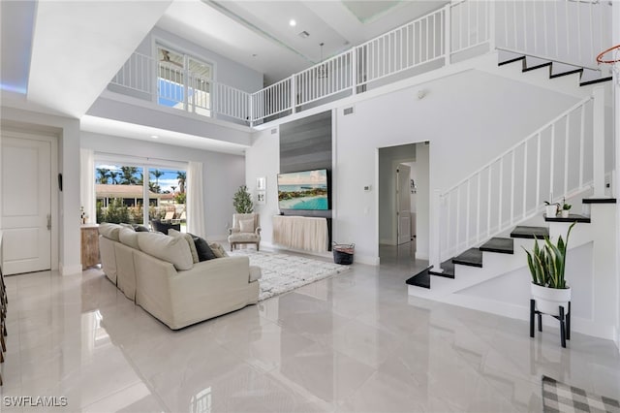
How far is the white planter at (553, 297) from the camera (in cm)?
232.8
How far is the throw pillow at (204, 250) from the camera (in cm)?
299.2
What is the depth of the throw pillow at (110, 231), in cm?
413.7
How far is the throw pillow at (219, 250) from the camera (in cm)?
320.8
